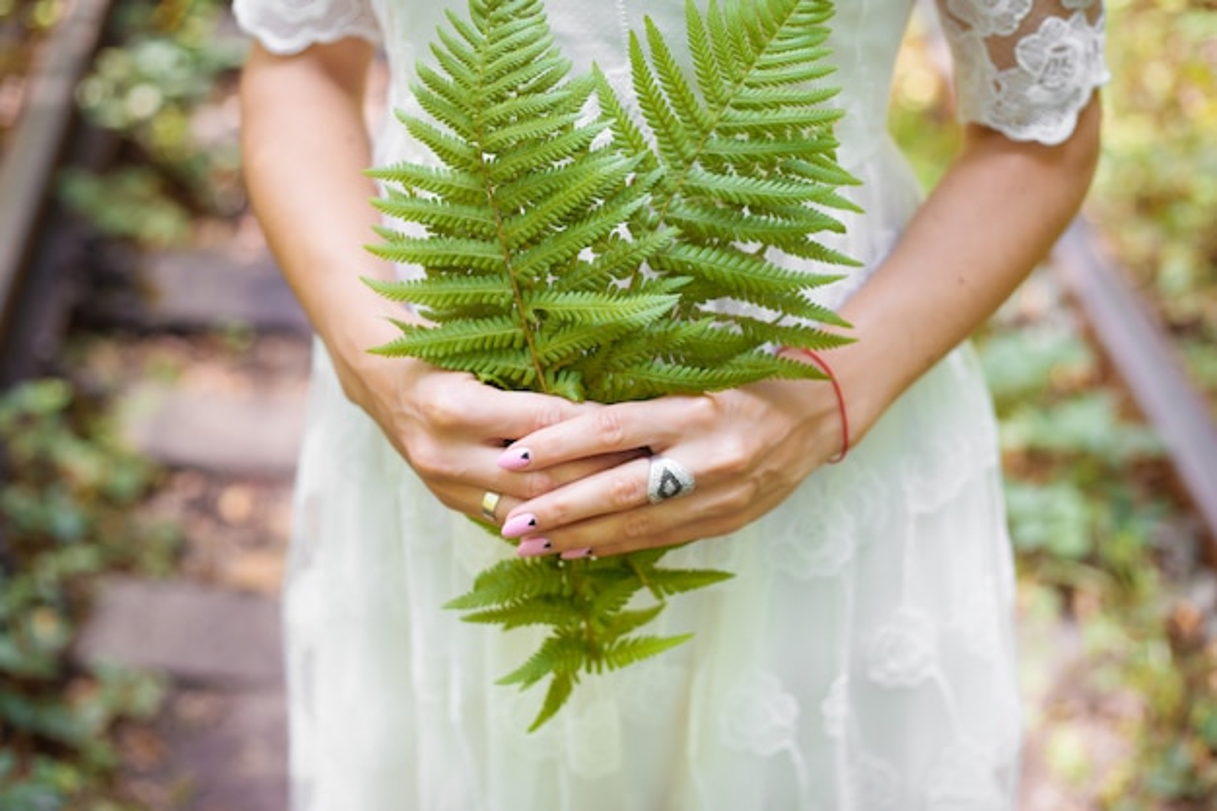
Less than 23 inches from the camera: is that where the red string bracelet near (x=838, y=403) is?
No.
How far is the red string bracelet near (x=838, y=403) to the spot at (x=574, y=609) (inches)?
6.2 inches.
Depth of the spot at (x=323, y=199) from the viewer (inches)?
37.7 inches.
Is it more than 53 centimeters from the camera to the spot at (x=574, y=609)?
Yes.
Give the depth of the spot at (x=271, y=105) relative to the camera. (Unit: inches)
39.2 inches.
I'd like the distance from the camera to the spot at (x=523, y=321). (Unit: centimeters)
81.1 centimeters.
